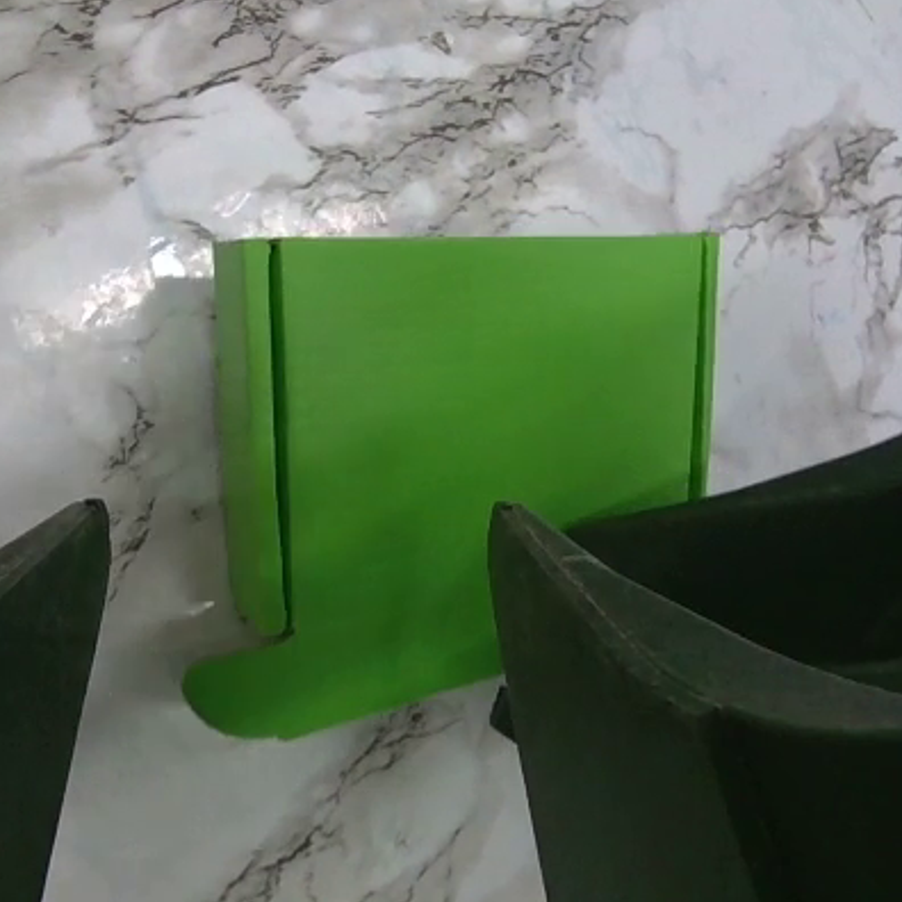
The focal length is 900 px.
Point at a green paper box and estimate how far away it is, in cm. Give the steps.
Location: (411, 383)
Edges: (451, 240), (451, 686)
Span in the image = 686 - 240 = 446 px
Physical span ~ 10.0 cm
Distance = focal length * physical span / span in the image = 900 * 10.0 / 446 = 20.2 cm
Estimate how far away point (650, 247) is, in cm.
21.9
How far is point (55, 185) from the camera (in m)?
0.193
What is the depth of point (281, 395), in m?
0.177
